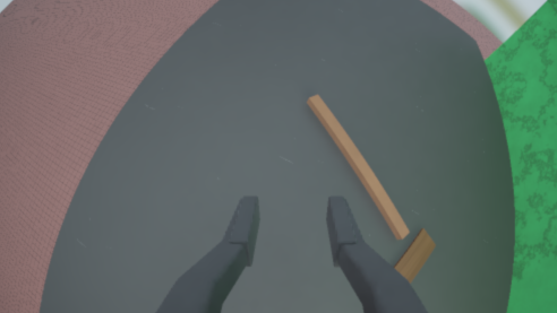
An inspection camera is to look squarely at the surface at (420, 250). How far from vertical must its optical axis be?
0°
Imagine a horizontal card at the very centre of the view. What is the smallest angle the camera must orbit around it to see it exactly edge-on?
65°
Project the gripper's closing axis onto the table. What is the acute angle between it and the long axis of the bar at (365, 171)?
57°
